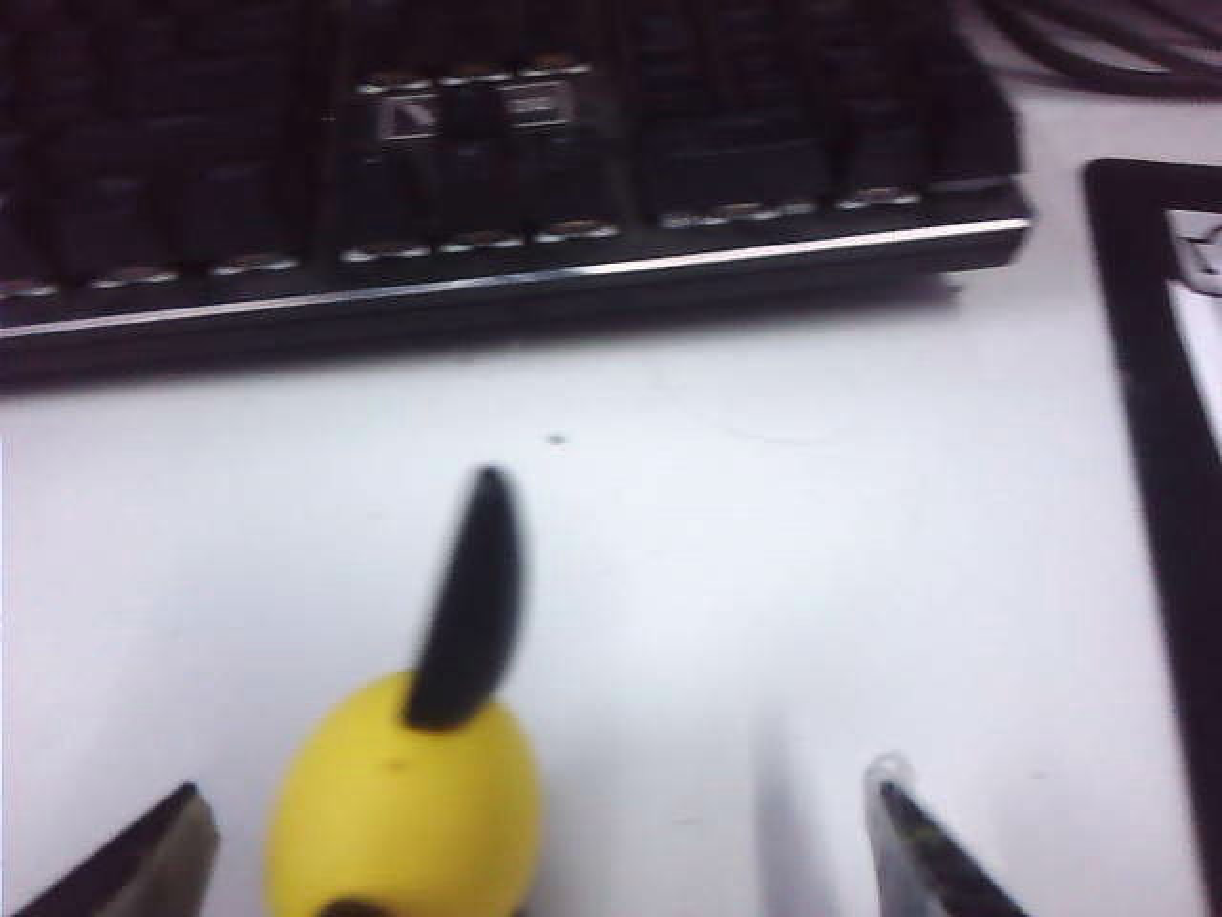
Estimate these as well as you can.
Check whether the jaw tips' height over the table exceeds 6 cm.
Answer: no
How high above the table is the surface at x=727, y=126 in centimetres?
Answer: 4
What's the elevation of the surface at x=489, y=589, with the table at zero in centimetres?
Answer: 7
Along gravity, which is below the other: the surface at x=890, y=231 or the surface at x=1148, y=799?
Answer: surface at x=1148, y=799
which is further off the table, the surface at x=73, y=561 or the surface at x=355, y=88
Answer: surface at x=355, y=88
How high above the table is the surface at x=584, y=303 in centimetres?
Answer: 2
